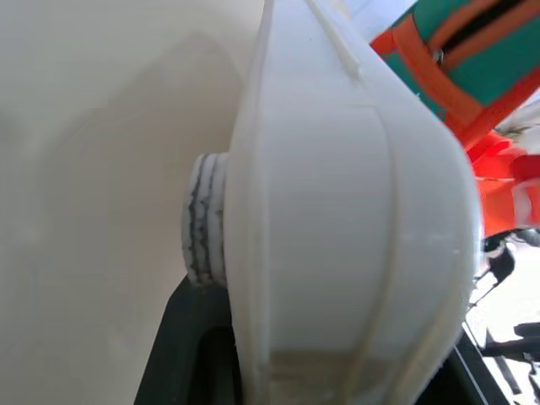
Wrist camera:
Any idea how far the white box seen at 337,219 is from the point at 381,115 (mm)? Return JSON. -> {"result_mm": 23}
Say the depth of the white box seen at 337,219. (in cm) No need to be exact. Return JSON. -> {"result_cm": 6}
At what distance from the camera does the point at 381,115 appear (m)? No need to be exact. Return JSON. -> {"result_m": 0.06}
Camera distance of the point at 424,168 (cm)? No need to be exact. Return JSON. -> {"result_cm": 6}
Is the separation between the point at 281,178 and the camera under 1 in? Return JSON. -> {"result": false}
